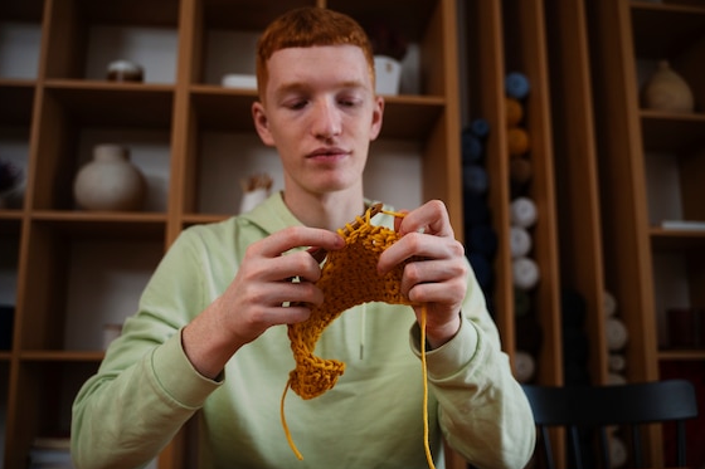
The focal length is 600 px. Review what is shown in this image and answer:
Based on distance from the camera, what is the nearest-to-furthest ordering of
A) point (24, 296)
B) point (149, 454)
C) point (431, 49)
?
point (149, 454) < point (24, 296) < point (431, 49)

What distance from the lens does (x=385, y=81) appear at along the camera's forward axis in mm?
1975

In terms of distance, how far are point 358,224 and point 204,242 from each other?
1.59 feet

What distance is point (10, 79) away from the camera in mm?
1852

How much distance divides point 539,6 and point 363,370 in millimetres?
1574

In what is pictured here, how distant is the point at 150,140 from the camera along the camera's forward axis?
218cm

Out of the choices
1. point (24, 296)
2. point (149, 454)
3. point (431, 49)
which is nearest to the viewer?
point (149, 454)

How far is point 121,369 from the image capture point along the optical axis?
875 mm

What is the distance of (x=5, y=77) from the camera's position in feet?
7.06

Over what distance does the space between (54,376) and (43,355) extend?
29 centimetres

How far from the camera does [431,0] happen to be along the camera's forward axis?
207cm

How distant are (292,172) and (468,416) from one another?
0.48 metres

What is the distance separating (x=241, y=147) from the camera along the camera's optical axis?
86.9 inches

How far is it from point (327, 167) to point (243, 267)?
34 cm

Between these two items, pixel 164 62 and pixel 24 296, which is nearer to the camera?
pixel 24 296

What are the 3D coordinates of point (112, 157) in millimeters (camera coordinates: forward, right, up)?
(1936, -777, 249)

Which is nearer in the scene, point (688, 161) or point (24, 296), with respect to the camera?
point (24, 296)

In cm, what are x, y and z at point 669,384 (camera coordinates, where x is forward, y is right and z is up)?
(114, 61, -29)

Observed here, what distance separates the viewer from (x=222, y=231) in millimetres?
1139

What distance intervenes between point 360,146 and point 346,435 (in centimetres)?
48

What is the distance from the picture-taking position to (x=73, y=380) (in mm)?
2019

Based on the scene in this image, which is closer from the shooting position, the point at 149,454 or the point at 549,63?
the point at 149,454

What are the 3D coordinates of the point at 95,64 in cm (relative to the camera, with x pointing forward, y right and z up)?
(221, -95, 63)
